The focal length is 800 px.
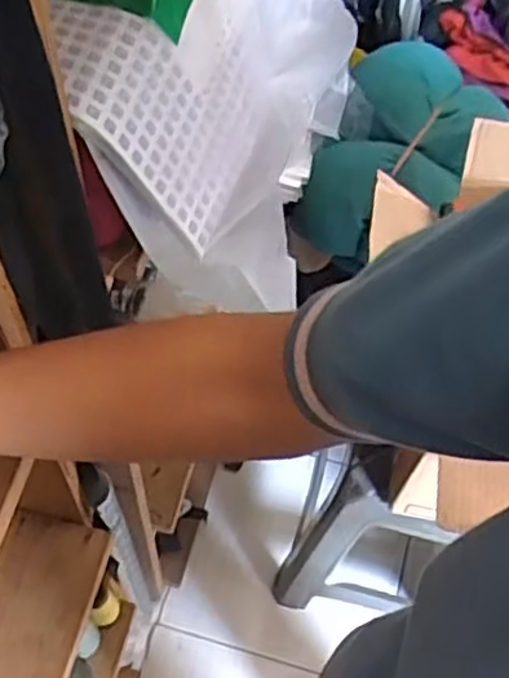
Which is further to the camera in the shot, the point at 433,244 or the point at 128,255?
the point at 128,255

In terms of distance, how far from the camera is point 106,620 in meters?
0.960

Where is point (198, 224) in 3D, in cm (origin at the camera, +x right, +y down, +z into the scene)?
(-3.9, -7.7, 56.4)

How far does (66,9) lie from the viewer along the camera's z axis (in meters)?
0.527

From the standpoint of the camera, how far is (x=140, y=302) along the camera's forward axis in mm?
898

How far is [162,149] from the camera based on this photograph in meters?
0.536

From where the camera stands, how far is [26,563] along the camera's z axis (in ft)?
2.351

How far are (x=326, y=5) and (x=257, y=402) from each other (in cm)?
43.8

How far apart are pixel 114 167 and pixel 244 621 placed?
105.9 centimetres

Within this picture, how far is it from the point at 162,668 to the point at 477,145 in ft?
3.108

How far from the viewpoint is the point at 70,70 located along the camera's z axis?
19.62 inches

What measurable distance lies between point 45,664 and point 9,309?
38.6 centimetres

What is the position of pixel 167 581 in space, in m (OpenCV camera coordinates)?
(-0.149, 0.415, 1.313)

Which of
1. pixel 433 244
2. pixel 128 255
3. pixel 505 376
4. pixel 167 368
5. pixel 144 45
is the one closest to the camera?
pixel 505 376

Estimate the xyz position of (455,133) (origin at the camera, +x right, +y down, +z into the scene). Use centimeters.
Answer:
(32.0, -32.0, 133.4)

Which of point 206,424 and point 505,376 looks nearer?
point 505,376

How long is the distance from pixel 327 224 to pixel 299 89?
76.1 cm

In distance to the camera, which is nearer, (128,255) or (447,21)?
(128,255)

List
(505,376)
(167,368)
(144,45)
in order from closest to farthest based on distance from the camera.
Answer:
(505,376) → (167,368) → (144,45)

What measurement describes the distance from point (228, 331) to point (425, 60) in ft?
3.625

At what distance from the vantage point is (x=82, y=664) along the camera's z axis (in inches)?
37.48

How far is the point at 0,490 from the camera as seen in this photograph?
0.436 m

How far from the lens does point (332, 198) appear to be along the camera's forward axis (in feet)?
4.264
